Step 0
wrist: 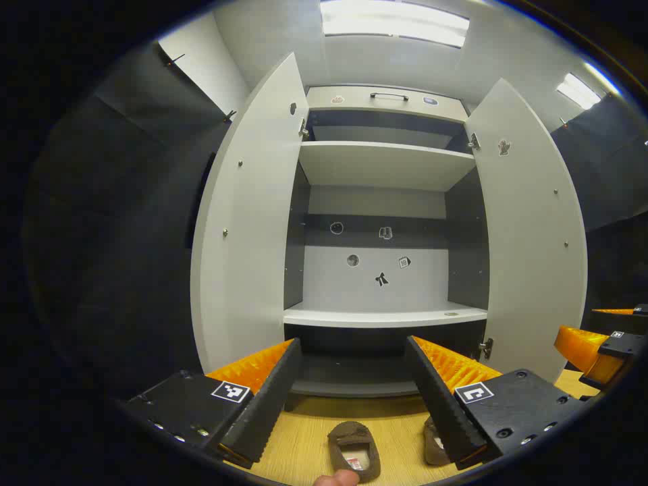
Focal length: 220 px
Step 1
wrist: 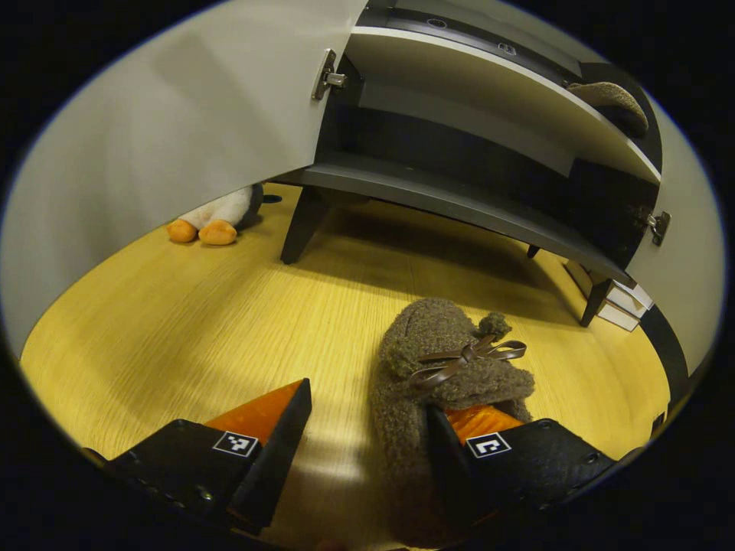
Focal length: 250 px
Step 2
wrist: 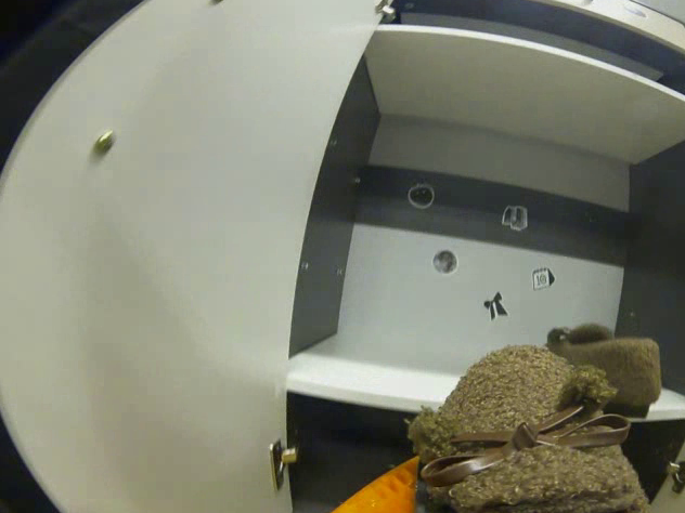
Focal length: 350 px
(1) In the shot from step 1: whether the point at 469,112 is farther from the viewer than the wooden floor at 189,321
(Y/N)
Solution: Y
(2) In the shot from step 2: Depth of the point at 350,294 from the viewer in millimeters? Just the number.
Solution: 597
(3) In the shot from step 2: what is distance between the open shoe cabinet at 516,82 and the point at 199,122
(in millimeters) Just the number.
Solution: 419
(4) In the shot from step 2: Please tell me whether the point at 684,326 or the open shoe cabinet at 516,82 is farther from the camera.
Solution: open shoe cabinet at 516,82
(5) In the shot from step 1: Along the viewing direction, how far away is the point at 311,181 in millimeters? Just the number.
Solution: 174
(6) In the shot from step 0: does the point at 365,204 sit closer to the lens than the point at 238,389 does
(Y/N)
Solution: N
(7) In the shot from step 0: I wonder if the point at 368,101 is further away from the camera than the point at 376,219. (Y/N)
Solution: N
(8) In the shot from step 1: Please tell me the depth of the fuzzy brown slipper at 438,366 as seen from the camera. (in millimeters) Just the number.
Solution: 106
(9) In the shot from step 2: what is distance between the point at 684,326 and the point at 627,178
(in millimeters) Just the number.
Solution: 361
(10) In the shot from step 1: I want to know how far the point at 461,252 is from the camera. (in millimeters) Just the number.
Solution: 330
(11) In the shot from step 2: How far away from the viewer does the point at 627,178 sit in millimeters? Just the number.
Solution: 472
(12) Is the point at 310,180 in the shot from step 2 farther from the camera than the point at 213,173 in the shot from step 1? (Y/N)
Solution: Y
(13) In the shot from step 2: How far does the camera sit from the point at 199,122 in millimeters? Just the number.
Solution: 146
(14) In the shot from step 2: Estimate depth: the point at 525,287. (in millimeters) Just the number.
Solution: 518
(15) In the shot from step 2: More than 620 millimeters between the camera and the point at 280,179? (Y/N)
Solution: N
